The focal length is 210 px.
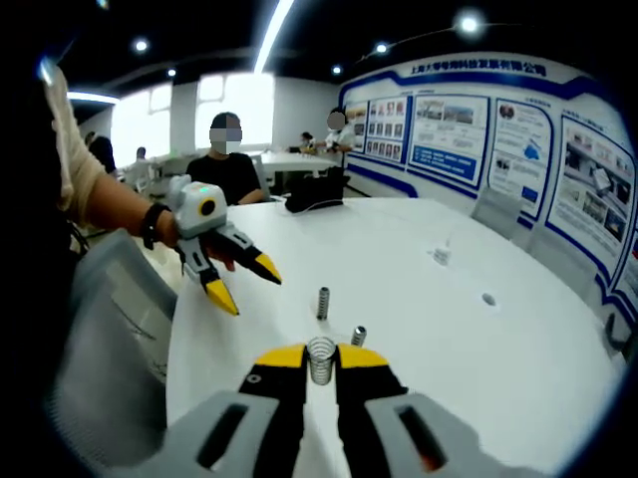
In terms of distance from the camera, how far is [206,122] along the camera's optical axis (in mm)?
3294

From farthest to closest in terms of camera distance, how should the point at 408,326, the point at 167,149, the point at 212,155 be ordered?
the point at 167,149 > the point at 212,155 > the point at 408,326

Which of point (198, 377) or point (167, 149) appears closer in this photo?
point (198, 377)

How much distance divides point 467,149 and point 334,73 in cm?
377.7

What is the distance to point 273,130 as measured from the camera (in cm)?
393.6

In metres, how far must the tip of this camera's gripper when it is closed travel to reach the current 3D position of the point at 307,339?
0.16

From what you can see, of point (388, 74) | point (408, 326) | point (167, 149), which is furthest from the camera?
point (167, 149)

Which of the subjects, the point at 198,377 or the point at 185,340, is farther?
the point at 185,340

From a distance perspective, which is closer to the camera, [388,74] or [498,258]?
[498,258]

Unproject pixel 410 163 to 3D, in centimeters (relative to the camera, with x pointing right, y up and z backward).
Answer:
(122.7, 115.8, -260.0)

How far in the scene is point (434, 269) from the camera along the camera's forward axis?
0.45m

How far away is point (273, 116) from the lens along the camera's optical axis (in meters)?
3.77

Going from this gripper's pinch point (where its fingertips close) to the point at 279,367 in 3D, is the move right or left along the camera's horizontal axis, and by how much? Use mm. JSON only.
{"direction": "left", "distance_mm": 22}

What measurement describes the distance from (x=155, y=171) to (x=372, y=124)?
175.95 inches

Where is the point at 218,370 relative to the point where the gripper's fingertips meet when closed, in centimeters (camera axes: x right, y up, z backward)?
(-13.3, -9.3, -7.9)

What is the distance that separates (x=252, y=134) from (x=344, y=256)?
4362 mm

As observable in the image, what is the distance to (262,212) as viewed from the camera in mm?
683

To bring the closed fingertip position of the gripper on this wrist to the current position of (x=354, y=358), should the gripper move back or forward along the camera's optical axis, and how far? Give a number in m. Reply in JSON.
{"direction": "back", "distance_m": 0.032}

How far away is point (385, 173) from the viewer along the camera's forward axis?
10.356ft

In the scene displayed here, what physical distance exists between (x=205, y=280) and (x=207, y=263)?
2.6 cm

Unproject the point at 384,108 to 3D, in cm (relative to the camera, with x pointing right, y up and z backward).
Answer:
(100.5, 225.4, -277.3)

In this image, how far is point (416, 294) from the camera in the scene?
366 millimetres

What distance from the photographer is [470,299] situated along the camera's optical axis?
1.147 feet

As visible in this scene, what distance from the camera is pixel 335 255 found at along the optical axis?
471 mm

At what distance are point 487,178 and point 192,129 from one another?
196.01 inches

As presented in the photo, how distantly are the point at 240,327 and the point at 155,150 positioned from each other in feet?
16.08

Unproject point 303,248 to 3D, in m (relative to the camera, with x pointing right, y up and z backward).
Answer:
(-0.044, -0.005, -0.489)
